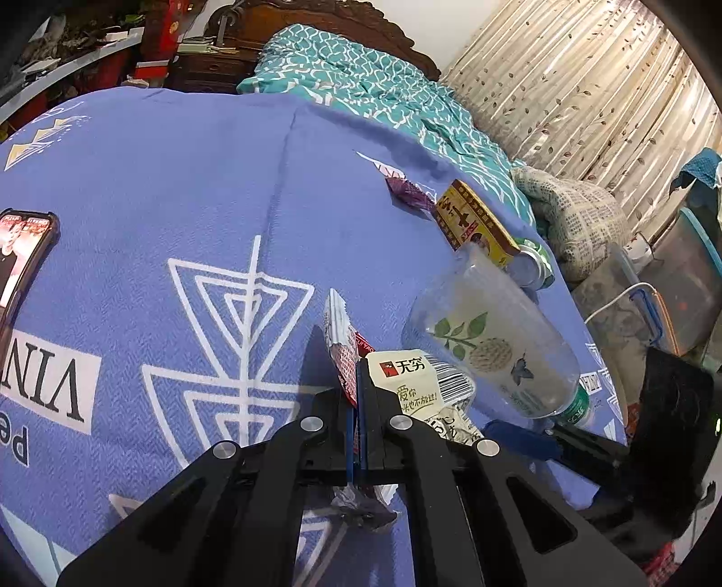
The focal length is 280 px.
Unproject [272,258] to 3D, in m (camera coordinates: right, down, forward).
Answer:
(-0.051, -0.029, 0.167)

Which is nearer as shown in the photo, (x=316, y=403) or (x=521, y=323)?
(x=316, y=403)

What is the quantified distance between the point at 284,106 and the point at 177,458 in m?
0.462

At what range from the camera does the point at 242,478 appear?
61 mm

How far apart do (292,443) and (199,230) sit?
0.471 ft

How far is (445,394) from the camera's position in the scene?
5.17 inches

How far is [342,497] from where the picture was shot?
0.318ft

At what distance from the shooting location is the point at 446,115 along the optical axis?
1.305 meters

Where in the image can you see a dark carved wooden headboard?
(325, 17)

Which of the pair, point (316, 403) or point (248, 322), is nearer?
point (316, 403)

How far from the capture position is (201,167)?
191mm

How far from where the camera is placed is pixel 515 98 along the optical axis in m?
1.215

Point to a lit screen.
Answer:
[23, 253]

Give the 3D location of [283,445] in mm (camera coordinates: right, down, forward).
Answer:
(-20, 39, 69)

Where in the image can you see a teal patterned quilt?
[361,94]

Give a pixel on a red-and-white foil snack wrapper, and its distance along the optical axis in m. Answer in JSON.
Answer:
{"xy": [340, 345], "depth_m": 0.110}

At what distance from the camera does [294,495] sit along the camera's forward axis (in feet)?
0.178

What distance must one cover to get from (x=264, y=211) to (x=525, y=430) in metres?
0.242

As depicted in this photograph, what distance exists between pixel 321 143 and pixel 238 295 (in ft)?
0.915

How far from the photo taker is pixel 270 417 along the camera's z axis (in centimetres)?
11.3

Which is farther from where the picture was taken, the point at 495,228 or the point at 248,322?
the point at 495,228
